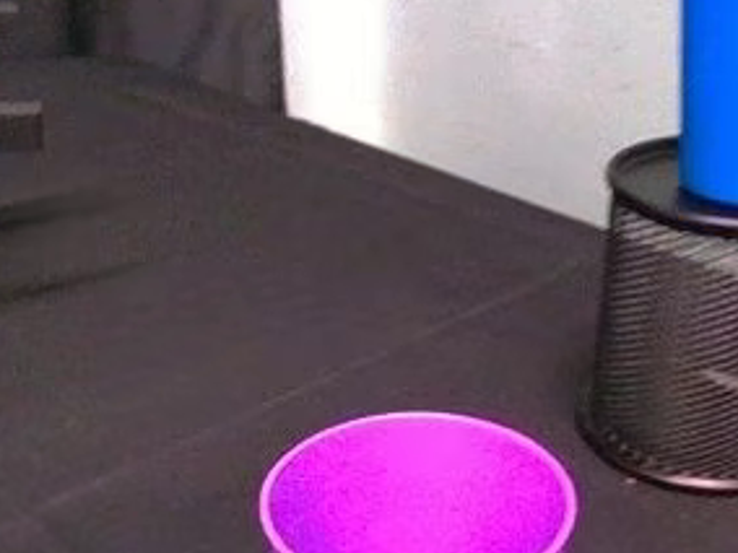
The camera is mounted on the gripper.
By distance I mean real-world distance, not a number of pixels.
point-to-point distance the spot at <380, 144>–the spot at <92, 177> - 559 mm
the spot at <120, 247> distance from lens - 539 mm
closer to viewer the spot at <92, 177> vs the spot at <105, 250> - the spot at <105, 250>
